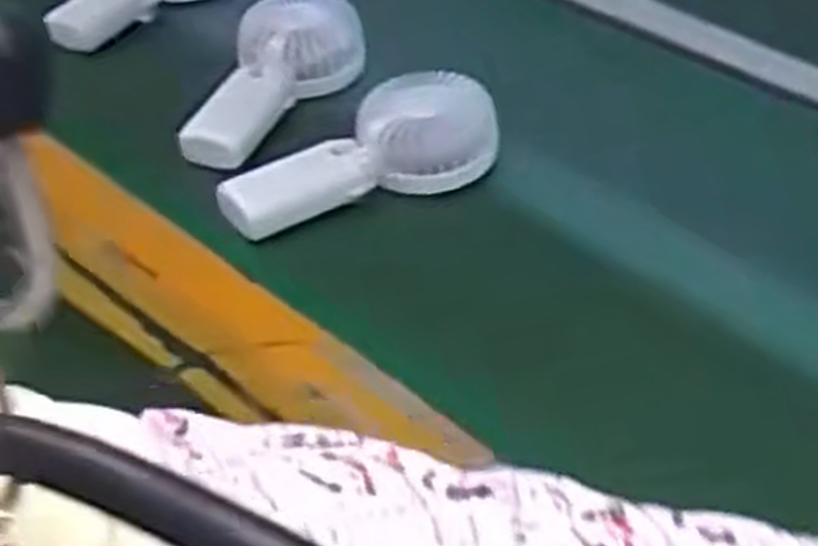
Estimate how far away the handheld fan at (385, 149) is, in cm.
75.2
